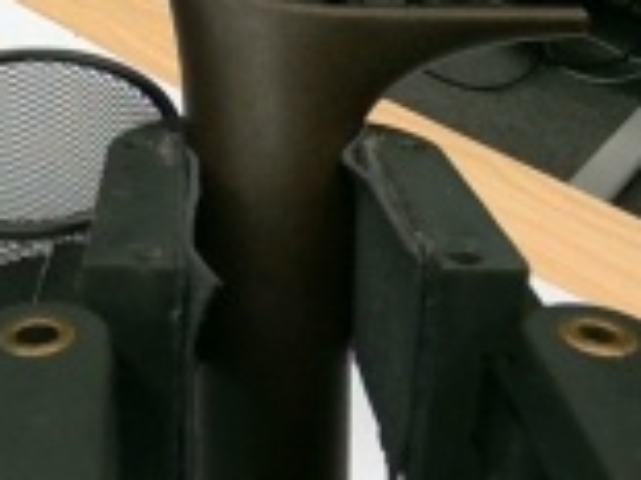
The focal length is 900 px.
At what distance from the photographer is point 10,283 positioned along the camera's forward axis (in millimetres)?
242

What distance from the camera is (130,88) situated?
284 mm

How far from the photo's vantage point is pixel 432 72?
1.718m

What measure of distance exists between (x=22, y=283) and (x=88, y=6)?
0.325 m

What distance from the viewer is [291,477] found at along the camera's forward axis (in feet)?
0.286

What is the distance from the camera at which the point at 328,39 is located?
3.19 inches

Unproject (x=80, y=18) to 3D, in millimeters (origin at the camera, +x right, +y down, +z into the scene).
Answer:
(-141, -130, 509)

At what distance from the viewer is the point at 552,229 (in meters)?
0.442

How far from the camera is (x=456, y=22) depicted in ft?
0.276

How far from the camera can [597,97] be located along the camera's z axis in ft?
5.703

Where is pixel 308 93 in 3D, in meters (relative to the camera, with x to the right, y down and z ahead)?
(-0.001, -0.013, 0.082)

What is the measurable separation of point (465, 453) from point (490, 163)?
40.6cm

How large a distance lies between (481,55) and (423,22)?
176.8 cm

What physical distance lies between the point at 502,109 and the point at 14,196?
1441 mm

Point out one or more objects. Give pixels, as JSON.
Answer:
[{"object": "mesh cup", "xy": [10, 163]}]
